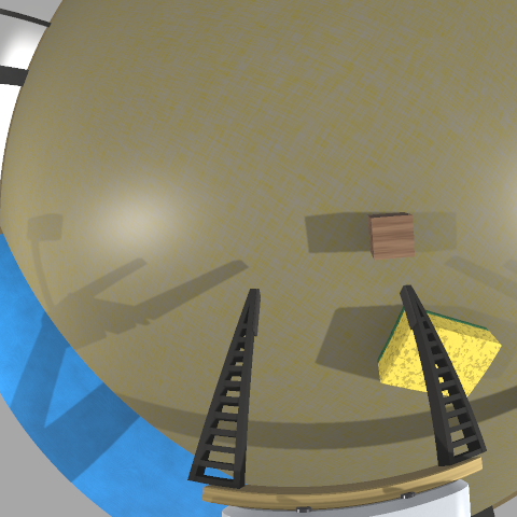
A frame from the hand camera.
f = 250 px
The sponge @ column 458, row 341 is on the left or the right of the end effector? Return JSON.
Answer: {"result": "right"}
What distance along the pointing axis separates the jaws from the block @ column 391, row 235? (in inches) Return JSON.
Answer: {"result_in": 1.7}
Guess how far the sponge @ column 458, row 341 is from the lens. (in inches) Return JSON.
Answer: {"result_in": 6.0}
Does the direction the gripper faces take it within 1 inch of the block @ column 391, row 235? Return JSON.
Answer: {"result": false}
